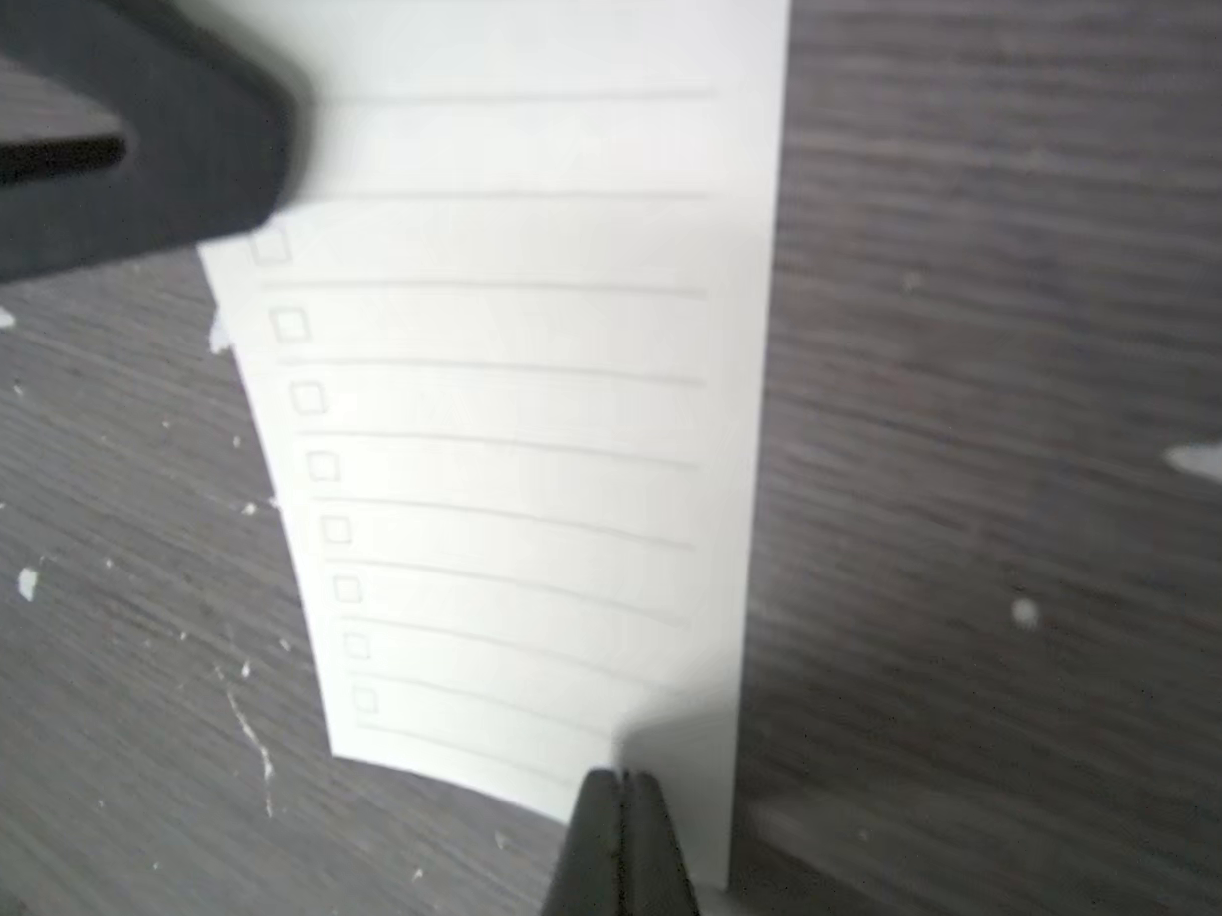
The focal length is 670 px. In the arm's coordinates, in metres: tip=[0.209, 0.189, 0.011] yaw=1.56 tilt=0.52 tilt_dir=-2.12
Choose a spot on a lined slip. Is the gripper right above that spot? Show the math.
Lined slip: pixel (526, 337)
Spot straight below the gripper: (644, 804)
Gap right in the picture: about -0.013 m
Gap up in the picture: about 0.062 m
Picture right, in the arm's axes = (cos(yaw), sin(yaw)) = (cos(1.56), sin(1.56)) = (0.011, 1.000)
Picture up, in the arm's axes = (-sin(yaw), cos(yaw)) = (-1.000, 0.011)
Move = gap right * picture right + gap up * picture up = -0.013 * (0.011, 1.000) + 0.062 * (-1.000, 0.011) = (-0.062, -0.012) m
Target = tip + move = (0.209, 0.189) + (-0.062, -0.012) = (0.147, 0.177) m
Length of the move = sqrt((-0.062)^2 + (-0.012)^2) = 0.063 m
Lined up (within 0.02 m)? 0.063 >= 0.02, so no
